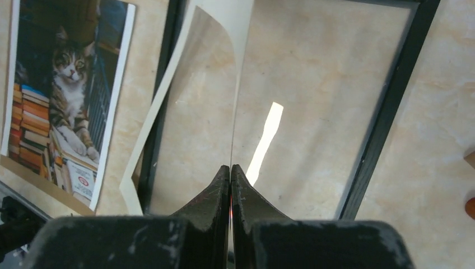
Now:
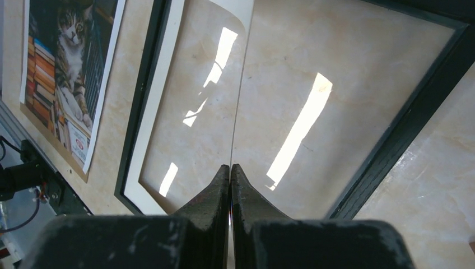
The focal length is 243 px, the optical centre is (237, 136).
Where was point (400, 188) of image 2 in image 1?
[404, 131]
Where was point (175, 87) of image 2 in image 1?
[191, 97]
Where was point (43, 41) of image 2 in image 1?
[34, 85]
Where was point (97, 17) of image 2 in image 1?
[100, 51]
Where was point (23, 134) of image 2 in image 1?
[3, 191]
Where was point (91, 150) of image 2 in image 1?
[99, 183]
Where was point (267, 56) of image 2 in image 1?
[275, 53]
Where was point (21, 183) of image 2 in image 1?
[12, 241]
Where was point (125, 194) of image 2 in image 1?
hidden
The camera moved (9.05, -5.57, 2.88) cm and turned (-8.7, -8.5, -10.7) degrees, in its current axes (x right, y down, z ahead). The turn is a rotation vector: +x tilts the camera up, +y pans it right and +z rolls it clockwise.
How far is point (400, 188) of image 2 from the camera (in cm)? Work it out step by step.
Match in image 1: (404, 131)
Lens distortion: small
With the camera's turn undone = (404, 131) rotated by (8.7, 8.5, 10.7) degrees = (466, 130)
Parallax in x = 466 - 400 = 66 px
Pixels from centre = 466 - 237 = 229 px
Depth = (focal length · move right - pixels from centre · move ahead) / parallax = (243 · 9.05 - 229 · 2.88) / 66 = (2199.15 - 659.52) / 66 = 1539.63 / 66 = 23.3 cm
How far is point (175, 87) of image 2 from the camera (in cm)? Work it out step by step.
Match in image 1: (191, 97)
Lens distortion: small
With the camera's turn undone = (191, 97) rotated by (8.7, 8.5, 10.7) degrees = (238, 54)
Parallax in x = 238 - 175 = 63 px
Pixels from centre = 238 - 237 = 1 px
Depth = (focal length · move right - pixels from centre · move ahead) / parallax = (243 · 9.05 - 1 · 2.88) / 63 = (2199.15 - 2.88) / 63 = 2196.27 / 63 = 34.9 cm
